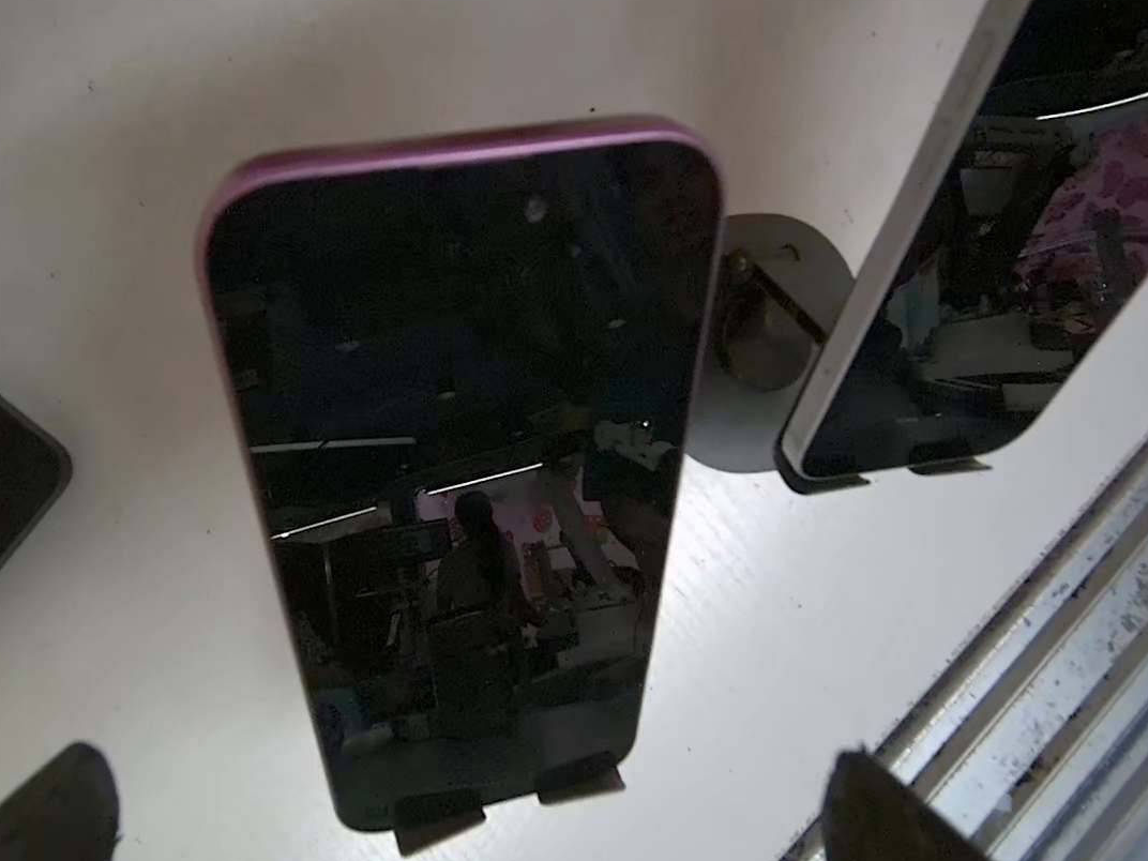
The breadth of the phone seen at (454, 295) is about 7 centimetres.
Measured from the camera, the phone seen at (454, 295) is 10 centimetres away.
